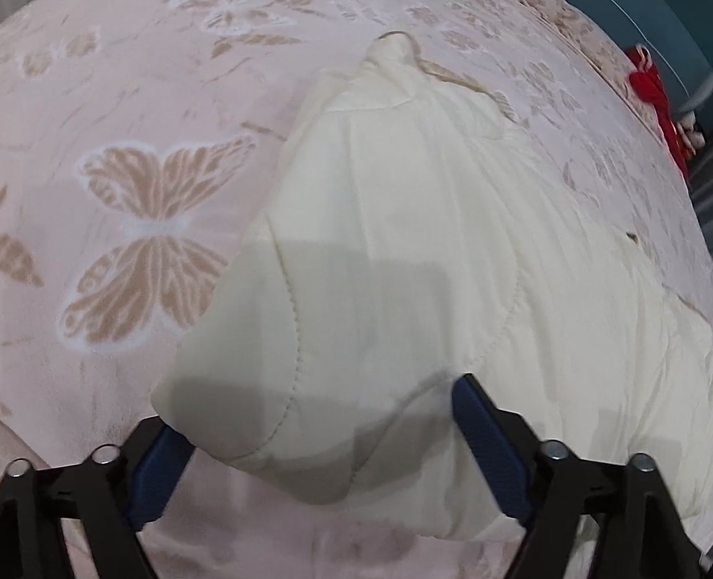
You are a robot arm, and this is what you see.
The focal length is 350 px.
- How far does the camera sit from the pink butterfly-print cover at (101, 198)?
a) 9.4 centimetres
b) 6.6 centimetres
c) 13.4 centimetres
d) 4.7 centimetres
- c) 13.4 centimetres
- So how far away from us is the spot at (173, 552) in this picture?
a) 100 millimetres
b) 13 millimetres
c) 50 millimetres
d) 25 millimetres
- a) 100 millimetres
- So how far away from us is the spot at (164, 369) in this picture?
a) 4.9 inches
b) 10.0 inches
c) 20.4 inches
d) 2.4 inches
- a) 4.9 inches
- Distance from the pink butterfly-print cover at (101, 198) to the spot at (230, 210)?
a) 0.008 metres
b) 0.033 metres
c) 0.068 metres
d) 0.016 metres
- c) 0.068 metres
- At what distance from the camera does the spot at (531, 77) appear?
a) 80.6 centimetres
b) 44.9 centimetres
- b) 44.9 centimetres
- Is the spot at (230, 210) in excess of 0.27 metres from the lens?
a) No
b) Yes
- a) No
